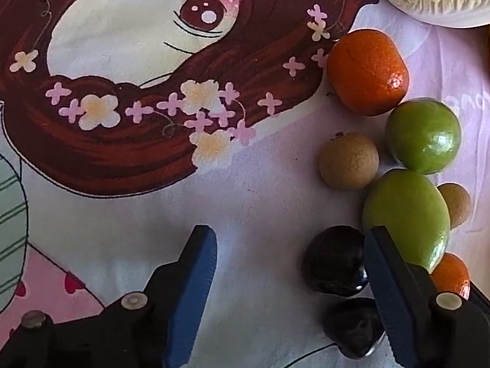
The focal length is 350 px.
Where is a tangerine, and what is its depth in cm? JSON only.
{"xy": [367, 70], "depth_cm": 14.6}
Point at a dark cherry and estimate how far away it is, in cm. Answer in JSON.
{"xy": [332, 261], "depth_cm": 13.1}
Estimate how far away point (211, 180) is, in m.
0.135
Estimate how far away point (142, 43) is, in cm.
13.6
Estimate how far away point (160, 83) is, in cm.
13.6
